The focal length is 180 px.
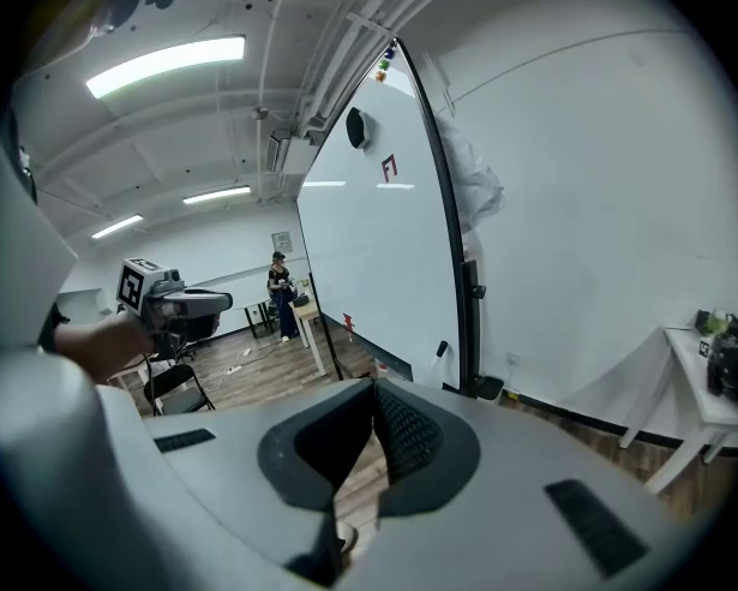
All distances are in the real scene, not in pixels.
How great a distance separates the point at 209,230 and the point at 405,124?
5.128 metres

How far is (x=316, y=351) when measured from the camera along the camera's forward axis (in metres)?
1.870

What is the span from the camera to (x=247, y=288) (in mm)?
4009

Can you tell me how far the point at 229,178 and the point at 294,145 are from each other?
5.940ft

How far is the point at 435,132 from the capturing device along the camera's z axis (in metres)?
0.263

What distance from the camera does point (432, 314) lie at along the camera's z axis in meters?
0.415

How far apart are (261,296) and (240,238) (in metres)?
1.524

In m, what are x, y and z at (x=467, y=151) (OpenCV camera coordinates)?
(0.177, -0.259, 0.251)

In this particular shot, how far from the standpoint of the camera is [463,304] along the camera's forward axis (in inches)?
12.70

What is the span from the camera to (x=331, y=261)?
0.896 m

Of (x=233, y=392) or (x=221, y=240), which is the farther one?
(x=221, y=240)

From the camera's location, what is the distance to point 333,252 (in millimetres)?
857

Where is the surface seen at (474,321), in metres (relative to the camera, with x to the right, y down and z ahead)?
(0.204, 0.050, 0.319)

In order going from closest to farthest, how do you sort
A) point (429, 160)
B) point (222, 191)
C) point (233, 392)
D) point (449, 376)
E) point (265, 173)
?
point (429, 160)
point (449, 376)
point (233, 392)
point (222, 191)
point (265, 173)

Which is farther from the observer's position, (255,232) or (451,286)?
(255,232)

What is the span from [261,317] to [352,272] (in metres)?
4.103

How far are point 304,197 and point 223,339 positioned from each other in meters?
4.452

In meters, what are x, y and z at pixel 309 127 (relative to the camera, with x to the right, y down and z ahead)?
(-0.739, -2.029, 1.672)

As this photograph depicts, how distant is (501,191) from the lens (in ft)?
0.795

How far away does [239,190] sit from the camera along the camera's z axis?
8.850 feet

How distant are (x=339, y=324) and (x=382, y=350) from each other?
47.5cm

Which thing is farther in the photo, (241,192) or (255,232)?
(255,232)

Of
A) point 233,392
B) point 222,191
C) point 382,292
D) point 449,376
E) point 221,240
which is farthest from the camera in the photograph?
point 221,240
